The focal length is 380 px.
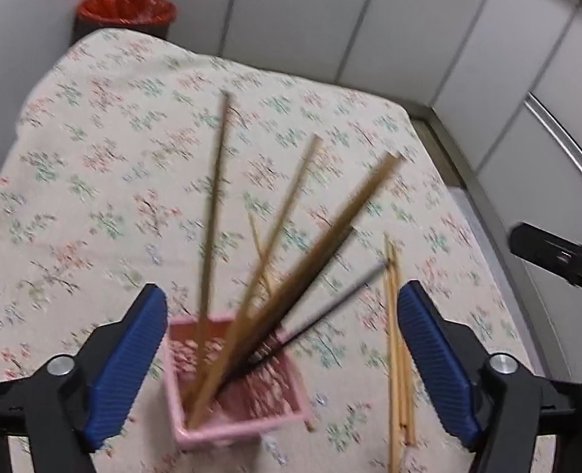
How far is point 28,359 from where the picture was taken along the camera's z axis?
9.57 inches

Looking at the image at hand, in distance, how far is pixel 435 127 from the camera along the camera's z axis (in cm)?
129.2

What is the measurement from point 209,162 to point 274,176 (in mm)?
83

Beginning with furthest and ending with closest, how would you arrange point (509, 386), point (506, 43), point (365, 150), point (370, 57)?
1. point (370, 57)
2. point (506, 43)
3. point (365, 150)
4. point (509, 386)

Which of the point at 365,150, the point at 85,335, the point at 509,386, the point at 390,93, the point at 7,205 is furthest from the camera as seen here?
the point at 390,93

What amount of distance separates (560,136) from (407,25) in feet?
1.98

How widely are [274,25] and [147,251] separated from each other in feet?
3.03

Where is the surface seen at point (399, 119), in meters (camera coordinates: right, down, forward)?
(0.201, -0.212, 0.648)

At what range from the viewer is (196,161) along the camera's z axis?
43.9cm

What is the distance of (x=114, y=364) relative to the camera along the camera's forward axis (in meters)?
0.08

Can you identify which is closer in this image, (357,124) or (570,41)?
(357,124)

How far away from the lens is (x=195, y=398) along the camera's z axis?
235 millimetres

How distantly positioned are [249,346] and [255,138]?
0.34m

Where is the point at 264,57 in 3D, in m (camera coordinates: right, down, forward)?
(-0.083, -0.559, 1.085)

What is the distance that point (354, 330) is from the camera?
14.17 inches

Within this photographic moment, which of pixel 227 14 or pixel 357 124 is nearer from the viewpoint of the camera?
pixel 357 124

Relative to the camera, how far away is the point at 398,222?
0.48m

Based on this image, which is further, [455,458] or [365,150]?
[365,150]

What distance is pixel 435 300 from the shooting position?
0.41 m

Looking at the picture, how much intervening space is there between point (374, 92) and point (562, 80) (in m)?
0.67

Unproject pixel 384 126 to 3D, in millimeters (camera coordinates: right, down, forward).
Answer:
(163, -187, 615)

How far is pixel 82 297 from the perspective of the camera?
0.30 meters

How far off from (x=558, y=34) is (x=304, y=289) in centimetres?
101.8
